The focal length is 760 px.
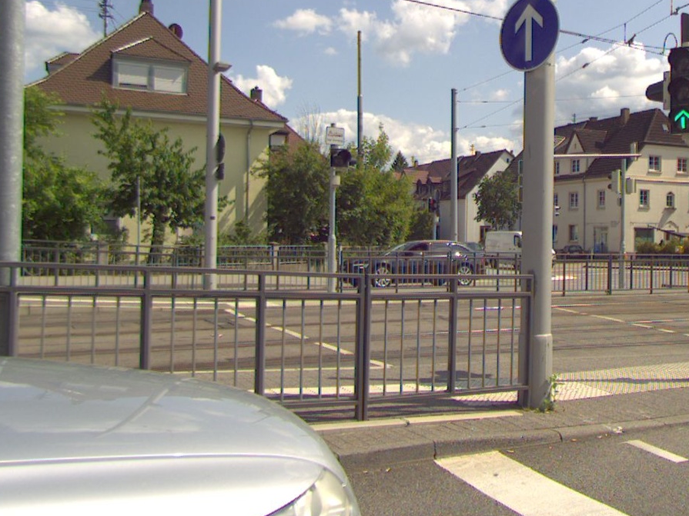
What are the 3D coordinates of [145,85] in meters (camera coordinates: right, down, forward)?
(-7.99, -6.84, 32.06)

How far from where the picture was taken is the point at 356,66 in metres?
40.6

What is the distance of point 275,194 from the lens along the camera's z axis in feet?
106

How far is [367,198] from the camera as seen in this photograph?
36178mm

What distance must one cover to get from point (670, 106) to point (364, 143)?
29964mm

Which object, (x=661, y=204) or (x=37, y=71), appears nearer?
(x=37, y=71)

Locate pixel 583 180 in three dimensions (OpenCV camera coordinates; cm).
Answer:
(2198, -687, 6727)

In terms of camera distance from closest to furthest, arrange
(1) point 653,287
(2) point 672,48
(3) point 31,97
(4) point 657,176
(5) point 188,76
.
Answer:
(2) point 672,48
(1) point 653,287
(3) point 31,97
(5) point 188,76
(4) point 657,176

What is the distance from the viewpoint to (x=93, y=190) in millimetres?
25740

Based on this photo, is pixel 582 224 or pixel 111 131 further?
pixel 582 224

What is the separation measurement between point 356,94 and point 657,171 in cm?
3585

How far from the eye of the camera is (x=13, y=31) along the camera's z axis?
450 centimetres

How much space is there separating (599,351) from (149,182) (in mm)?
20808

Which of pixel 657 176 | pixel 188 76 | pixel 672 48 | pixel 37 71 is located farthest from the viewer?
pixel 657 176

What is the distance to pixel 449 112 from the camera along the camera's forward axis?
106 ft

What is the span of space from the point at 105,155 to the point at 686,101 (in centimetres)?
2772

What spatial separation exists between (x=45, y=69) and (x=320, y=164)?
11170mm

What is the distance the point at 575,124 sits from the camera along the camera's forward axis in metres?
69.0

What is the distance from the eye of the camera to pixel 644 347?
862cm

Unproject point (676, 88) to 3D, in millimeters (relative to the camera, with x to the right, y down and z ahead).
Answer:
(3127, -1532, 6762)

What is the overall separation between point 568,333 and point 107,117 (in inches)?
844

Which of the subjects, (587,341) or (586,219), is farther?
(586,219)

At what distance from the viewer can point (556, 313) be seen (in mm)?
12508
